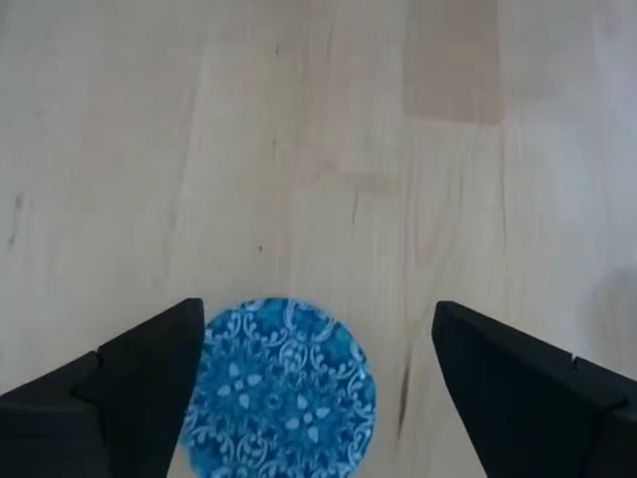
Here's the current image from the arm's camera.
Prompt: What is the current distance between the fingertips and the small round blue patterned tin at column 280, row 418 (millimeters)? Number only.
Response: 41

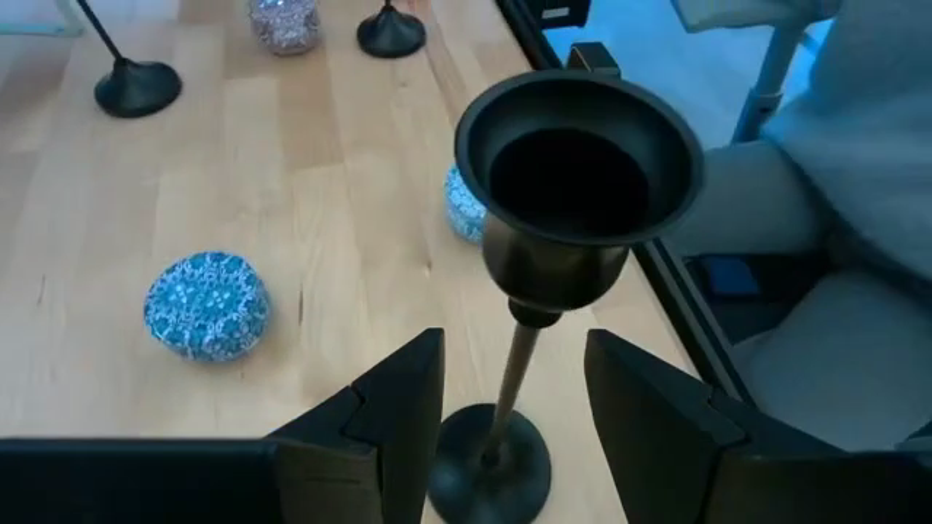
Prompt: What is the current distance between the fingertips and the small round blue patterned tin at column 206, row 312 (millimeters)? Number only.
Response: 224

